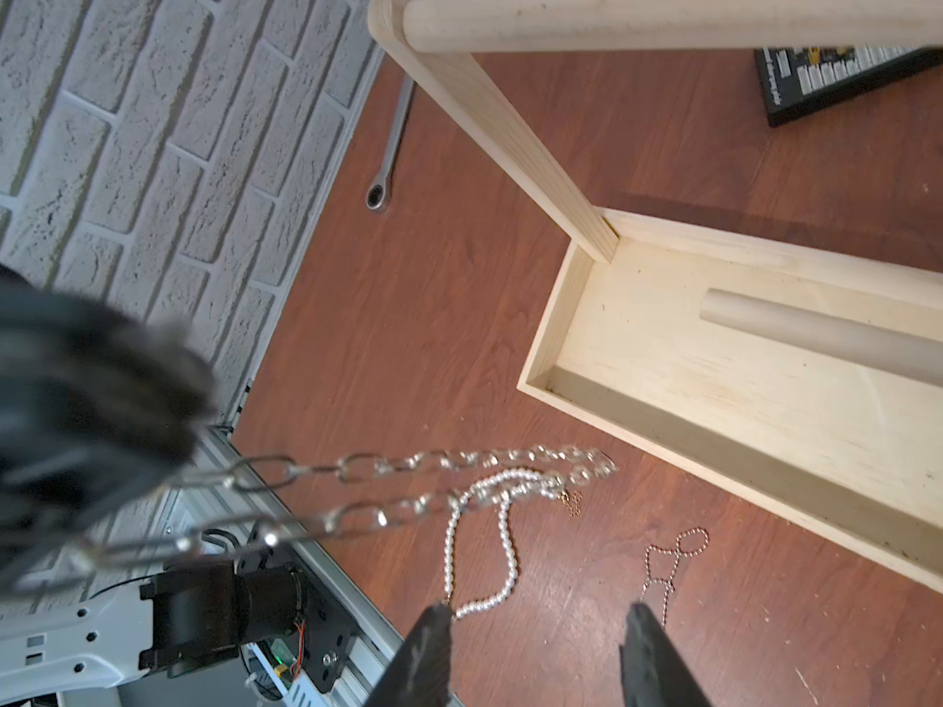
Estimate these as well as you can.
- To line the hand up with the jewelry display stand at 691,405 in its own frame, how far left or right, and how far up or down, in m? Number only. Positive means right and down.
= (0.108, 0.089)
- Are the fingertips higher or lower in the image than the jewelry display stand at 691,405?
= lower
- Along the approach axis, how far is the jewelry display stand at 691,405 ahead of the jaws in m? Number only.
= 0.233
